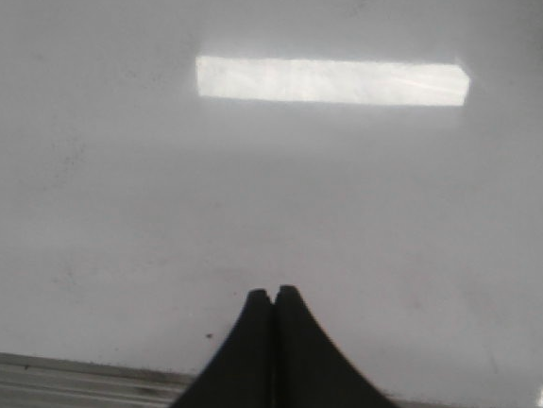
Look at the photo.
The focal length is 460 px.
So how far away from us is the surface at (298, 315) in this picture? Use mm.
Approx. 97 mm
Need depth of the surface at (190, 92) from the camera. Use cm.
Approx. 16.2 cm
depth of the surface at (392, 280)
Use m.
Approx. 0.150 m
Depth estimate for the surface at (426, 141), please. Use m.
Approx. 0.157 m
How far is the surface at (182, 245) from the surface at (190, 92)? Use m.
Approx. 0.053 m
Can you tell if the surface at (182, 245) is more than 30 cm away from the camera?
No
